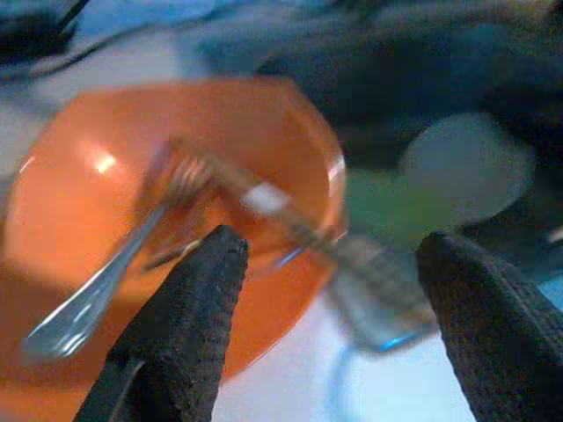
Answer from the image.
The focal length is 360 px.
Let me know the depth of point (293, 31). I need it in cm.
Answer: 47.6 cm
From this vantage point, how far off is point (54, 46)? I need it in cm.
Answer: 39.3 cm
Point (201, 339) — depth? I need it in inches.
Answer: 2.6 in
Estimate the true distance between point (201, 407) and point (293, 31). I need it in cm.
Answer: 49.8 cm
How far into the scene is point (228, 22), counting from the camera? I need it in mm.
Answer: 455 mm
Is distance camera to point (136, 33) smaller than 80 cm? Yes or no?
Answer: yes
